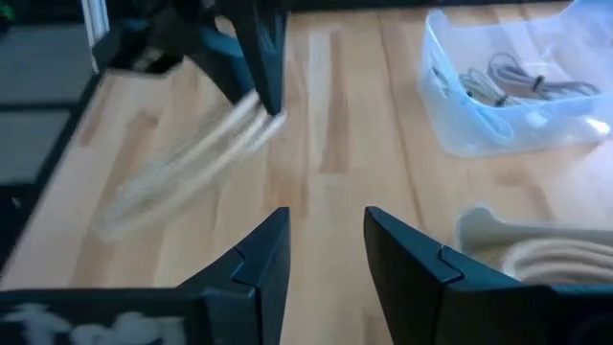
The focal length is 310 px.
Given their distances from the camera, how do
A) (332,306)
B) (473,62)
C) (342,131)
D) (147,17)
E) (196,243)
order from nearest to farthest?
(147,17)
(332,306)
(196,243)
(342,131)
(473,62)

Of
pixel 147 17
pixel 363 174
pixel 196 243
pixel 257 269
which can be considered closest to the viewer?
pixel 257 269

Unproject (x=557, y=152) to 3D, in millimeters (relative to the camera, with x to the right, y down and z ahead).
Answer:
(253, -18, 310)

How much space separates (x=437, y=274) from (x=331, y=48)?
39.7cm

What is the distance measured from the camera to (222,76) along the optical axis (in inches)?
7.51

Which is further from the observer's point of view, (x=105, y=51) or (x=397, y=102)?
(x=397, y=102)

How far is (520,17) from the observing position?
42.6 centimetres

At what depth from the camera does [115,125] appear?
36.2 centimetres

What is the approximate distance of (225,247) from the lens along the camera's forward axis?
27.7 cm

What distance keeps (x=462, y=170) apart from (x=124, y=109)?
0.384 meters

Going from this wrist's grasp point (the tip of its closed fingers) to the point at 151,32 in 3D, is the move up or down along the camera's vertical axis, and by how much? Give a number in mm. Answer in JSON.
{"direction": "up", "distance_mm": 100}

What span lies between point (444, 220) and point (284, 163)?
0.161m

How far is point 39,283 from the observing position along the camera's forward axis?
10.57 inches

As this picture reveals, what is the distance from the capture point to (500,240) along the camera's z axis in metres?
0.226

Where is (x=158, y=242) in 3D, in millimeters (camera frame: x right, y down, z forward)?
(-133, 65, 283)

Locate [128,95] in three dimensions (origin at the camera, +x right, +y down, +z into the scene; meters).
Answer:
(-0.220, -0.094, 0.387)

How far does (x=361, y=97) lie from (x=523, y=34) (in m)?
0.241

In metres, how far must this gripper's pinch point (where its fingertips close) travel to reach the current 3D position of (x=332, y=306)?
0.164

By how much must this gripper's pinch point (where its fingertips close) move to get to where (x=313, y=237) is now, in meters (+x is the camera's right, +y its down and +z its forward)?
(-0.003, 0.040, 0.169)

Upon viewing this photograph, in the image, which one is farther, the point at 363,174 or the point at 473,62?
the point at 473,62

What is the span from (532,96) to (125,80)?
0.484 metres

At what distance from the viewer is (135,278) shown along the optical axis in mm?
266

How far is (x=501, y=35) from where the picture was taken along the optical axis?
0.404 m

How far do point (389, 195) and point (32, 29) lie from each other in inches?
23.09

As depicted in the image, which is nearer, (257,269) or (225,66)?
(257,269)

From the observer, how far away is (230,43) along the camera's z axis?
19.1 centimetres

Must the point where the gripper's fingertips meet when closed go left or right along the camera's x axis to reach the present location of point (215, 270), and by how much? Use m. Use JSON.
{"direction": "left", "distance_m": 0.029}
